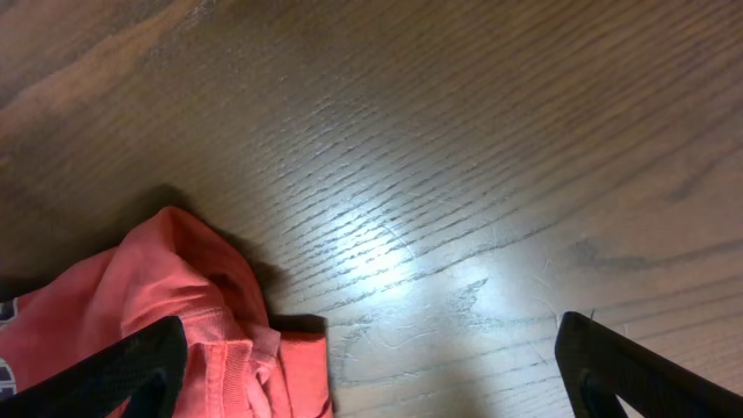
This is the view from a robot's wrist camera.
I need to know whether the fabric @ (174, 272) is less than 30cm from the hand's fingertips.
yes
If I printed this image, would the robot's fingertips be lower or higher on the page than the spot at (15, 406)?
higher
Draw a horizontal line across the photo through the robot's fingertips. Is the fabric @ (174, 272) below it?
no
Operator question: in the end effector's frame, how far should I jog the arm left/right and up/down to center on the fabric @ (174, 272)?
left: 9.2cm, down: 3.1cm
